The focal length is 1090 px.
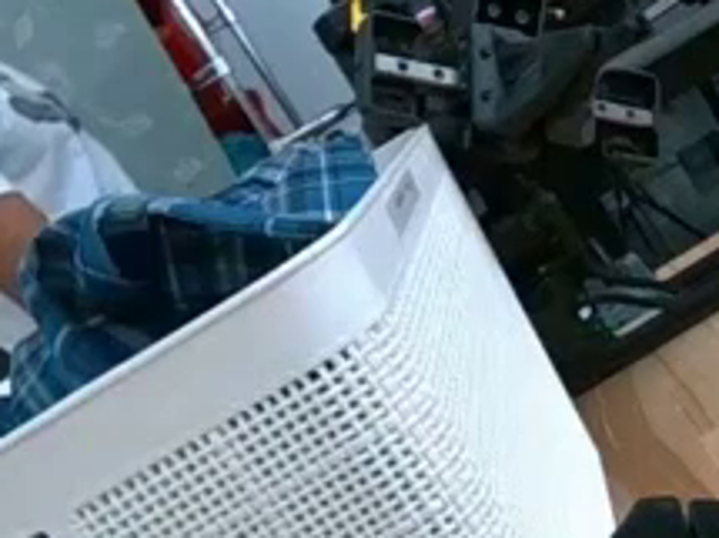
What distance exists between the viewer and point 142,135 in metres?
2.520

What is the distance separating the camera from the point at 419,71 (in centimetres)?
58.9

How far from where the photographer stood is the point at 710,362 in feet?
2.182

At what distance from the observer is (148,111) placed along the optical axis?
2.514 meters

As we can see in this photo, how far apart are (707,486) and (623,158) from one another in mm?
204

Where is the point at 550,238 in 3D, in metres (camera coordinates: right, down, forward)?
(0.132, -0.021, 0.746)

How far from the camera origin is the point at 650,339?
75.3 cm

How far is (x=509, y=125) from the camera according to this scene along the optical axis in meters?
0.572

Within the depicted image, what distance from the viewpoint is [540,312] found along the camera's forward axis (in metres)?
0.760

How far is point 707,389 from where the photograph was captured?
63.1 centimetres

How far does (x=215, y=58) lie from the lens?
262.1 cm

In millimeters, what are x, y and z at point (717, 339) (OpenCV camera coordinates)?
(236, 46, 693)

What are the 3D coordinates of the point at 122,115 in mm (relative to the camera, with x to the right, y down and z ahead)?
(-488, -323, 2517)
